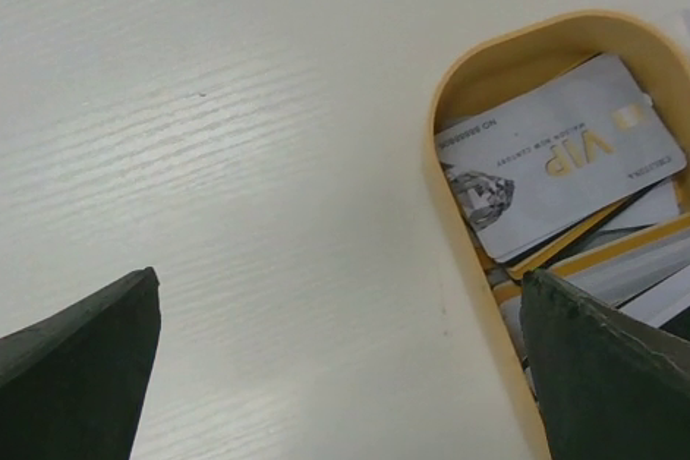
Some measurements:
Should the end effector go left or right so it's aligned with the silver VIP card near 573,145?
right
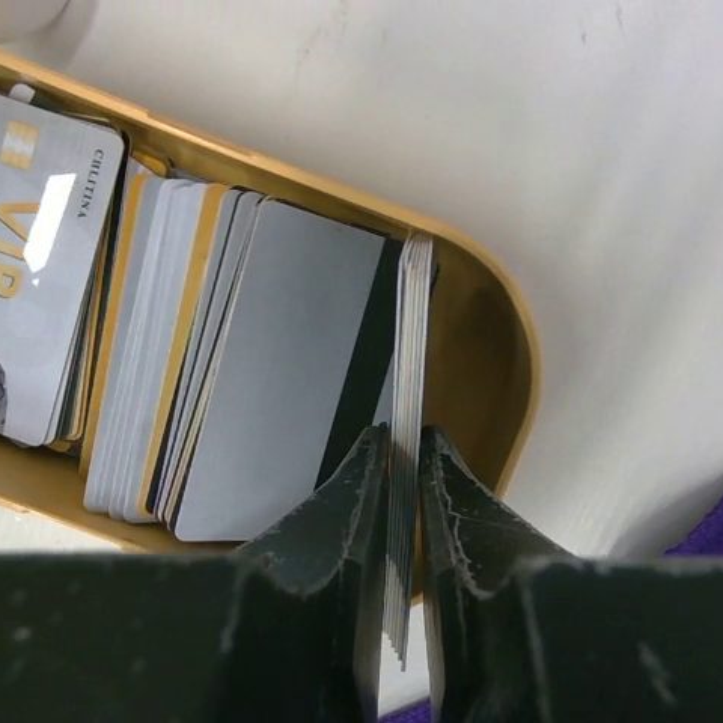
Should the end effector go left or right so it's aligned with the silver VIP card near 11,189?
left
